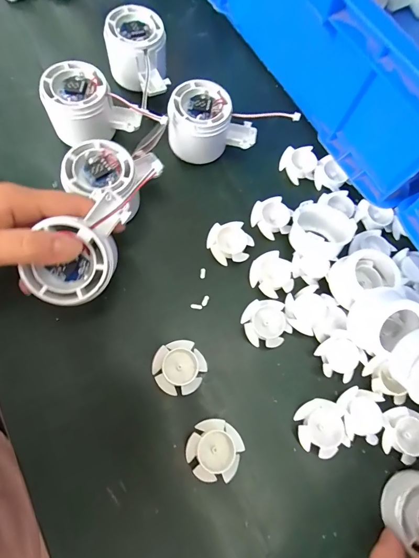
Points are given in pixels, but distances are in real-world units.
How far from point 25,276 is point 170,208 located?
0.157 metres

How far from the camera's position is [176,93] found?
0.286m

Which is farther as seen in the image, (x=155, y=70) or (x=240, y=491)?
(x=155, y=70)

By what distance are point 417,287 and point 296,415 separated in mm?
165

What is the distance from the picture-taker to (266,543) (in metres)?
0.227

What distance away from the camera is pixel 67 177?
24.3 cm

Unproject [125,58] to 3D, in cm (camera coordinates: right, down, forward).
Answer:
(-8.3, -21.8, 31.2)

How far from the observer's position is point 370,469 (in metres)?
0.248

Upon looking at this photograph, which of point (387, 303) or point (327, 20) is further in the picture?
point (327, 20)

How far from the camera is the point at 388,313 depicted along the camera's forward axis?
232mm

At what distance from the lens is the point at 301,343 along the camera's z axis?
27.8 cm

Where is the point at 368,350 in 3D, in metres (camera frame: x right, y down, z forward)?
(0.139, 0.063, 0.276)

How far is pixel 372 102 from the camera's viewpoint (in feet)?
0.913

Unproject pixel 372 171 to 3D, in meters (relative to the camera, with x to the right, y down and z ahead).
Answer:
(0.162, -0.106, 0.314)

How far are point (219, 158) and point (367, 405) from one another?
264 mm

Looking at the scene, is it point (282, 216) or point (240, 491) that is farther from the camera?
point (282, 216)

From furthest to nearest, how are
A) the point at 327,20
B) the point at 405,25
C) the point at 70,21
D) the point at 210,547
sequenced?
the point at 405,25 > the point at 70,21 > the point at 327,20 > the point at 210,547

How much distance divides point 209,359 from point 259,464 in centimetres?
8.8

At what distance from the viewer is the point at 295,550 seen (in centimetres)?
22.7

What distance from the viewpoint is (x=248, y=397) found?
0.847ft

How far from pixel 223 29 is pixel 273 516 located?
20.28 inches

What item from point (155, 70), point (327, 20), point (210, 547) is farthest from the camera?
point (155, 70)

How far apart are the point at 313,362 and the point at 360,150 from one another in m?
0.212
